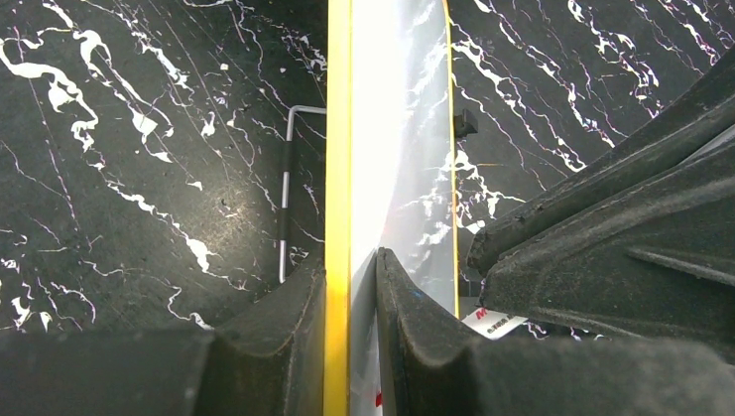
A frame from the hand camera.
How far off is the point at <680, 325> from whoever took this picture?
A) 6.4cm B) 3.7cm C) 18.8cm D) 11.0cm
-> D)
Tell me the distance from the viewpoint to the point at <654, 311>.
A) 5.0cm B) 2.3cm C) 10.9cm D) 1.1cm
-> C)
does the point at <104, 225> sit further than 41cm away from the lens
A) Yes B) No
-> B)
Guess how far the point at <91, 265> is from the lens.
A) 16.8cm B) 30.7cm C) 9.2cm
-> B)
Where along the depth axis is the point at <355, 22>, counting from the camera?
A) 21.0cm B) 4.6cm C) 7.7cm D) 12.7cm
-> D)
